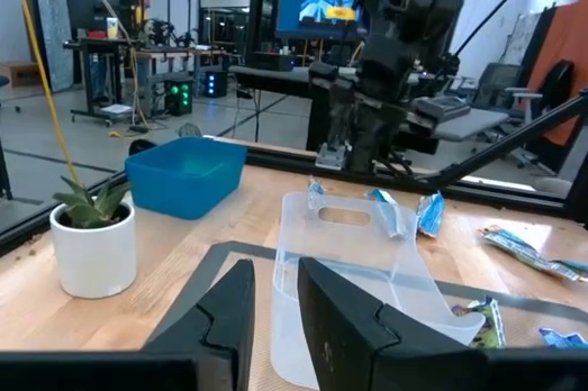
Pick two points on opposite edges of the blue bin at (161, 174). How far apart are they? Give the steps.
Actual size ≈ 18.1 cm
Edges: (128, 179), (240, 179)
Size in the image = 240 − 128 = 112 px
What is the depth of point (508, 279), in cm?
43.1
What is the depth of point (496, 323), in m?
0.308
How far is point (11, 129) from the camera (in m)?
3.279
